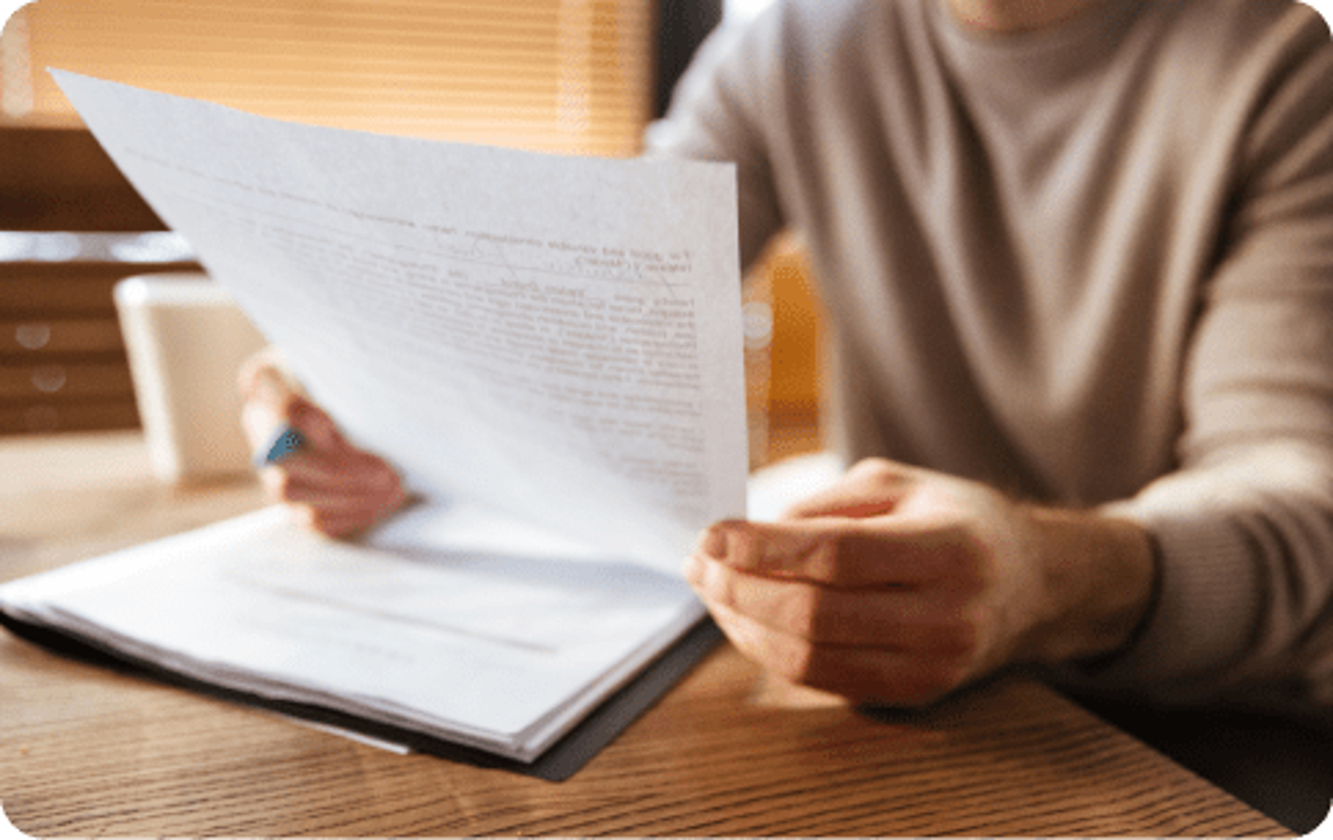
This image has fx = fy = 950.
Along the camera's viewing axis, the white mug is 50.1 cm out.
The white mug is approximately 7.0 cm in width.
